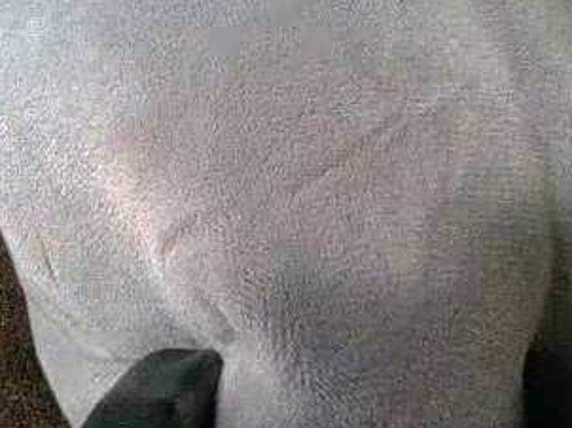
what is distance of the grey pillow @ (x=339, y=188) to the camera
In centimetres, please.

approx. 8.9 centimetres

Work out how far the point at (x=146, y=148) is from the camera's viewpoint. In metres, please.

approx. 0.095 metres

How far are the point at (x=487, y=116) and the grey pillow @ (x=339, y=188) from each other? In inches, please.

approx. 0.9 inches

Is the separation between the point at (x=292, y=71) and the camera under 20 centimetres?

yes

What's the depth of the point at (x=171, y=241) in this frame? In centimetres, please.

approx. 9.1 centimetres

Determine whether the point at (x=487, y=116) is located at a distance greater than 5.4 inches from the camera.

no

